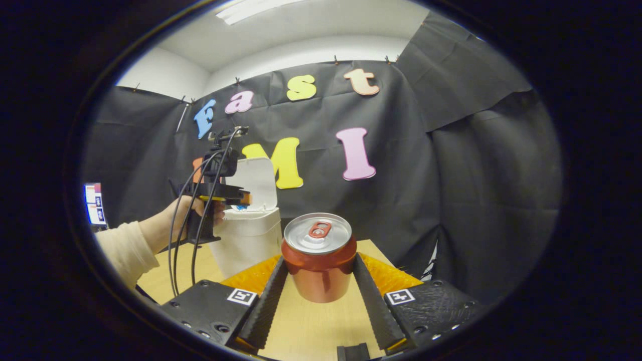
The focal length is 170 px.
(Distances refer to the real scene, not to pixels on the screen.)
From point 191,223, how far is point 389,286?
301mm

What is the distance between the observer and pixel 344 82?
79.9cm

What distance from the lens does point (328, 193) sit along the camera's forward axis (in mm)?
792

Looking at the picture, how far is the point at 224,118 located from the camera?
0.894 meters

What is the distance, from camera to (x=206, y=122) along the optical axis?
893 millimetres

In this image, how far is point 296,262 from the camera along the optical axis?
10.6 centimetres

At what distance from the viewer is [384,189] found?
759 millimetres

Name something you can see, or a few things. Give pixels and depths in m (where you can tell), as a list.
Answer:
- pop can (319, 263): 0.102 m
- desktop (311, 326)

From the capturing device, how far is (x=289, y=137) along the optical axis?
842 millimetres

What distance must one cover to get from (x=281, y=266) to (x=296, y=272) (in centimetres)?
1.3

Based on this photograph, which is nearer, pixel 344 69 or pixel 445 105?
pixel 445 105

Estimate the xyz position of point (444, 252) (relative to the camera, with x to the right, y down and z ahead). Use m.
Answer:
(0.681, 0.424, 0.625)

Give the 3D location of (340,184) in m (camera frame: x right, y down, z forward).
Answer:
(0.086, -0.006, 0.782)

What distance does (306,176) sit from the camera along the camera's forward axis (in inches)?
32.27

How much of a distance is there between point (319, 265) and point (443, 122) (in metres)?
0.828

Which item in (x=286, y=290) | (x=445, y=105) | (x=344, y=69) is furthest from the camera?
(x=344, y=69)

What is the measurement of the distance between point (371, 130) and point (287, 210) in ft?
2.122

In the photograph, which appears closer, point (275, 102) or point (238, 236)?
point (238, 236)
